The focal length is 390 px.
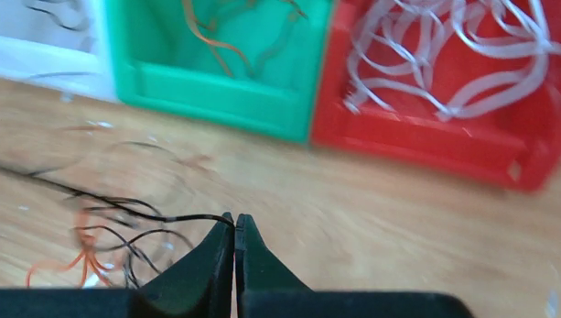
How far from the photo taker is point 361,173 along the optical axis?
244 mm

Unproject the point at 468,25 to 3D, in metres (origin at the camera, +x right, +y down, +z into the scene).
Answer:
(0.113, -0.081, 0.248)

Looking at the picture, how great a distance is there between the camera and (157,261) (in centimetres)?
23.5

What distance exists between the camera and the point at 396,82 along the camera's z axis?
250mm

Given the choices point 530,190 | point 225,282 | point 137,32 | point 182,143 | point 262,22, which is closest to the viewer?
point 225,282

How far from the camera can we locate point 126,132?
266mm

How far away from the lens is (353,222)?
0.23 metres

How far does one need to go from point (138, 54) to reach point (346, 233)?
162 mm

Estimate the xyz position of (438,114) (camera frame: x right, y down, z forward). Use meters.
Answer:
(0.094, -0.026, 0.242)

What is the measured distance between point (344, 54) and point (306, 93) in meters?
0.03

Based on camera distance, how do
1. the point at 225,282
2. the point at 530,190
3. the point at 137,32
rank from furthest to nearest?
the point at 137,32 > the point at 530,190 > the point at 225,282

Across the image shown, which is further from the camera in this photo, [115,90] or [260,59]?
[260,59]

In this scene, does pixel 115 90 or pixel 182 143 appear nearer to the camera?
pixel 115 90

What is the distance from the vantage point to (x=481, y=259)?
223mm

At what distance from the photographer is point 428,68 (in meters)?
0.25

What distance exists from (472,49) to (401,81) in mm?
49

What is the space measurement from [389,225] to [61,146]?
22.5 cm

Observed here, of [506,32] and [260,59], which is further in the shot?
[260,59]

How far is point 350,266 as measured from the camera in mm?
226

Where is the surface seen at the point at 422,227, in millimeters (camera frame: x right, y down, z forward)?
(81, 40, 231)

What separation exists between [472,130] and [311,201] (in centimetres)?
9.4

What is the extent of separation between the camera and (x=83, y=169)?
259mm

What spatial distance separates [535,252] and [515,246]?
0.01 metres
